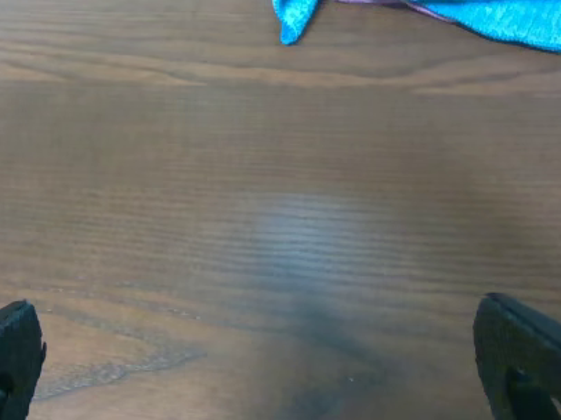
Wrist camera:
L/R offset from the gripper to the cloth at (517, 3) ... 19.3 cm right.
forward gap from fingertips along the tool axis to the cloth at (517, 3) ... 27.1 cm.
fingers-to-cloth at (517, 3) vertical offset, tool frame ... 4.7 cm up.
